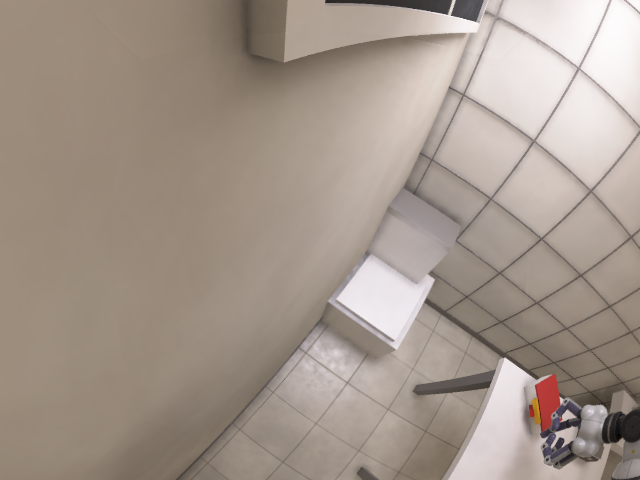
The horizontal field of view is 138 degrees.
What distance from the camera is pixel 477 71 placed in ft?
2.12

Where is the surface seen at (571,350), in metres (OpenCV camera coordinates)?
(1.561, 0.686, 1.011)

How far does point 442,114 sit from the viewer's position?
84.3 cm

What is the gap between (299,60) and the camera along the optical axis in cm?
16.2

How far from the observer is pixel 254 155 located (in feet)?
0.63

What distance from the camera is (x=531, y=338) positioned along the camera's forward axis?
1209mm

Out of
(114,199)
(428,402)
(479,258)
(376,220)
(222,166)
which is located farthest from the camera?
(428,402)

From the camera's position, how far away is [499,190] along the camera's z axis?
88.1cm

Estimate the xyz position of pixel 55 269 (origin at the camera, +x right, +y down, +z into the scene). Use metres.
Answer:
(-0.139, 0.016, 0.089)

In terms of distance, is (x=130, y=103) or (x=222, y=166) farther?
(x=222, y=166)

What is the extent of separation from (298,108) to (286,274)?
29.8cm

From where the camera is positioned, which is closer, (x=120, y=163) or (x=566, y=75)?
(x=120, y=163)

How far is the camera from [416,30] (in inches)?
8.28

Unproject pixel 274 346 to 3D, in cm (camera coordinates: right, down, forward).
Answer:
(-14.3, 33.4, 77.7)

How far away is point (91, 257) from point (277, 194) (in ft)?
0.60

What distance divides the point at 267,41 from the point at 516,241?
1244 mm

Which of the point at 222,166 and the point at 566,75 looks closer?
the point at 222,166

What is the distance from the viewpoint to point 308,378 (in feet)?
4.47

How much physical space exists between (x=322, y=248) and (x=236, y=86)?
434mm

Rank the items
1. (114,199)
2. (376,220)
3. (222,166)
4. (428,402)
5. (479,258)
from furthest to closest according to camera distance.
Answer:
(428,402), (479,258), (376,220), (222,166), (114,199)

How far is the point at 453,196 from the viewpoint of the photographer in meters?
1.05

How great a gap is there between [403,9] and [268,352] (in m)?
0.84

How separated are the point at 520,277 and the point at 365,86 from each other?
50.16 inches
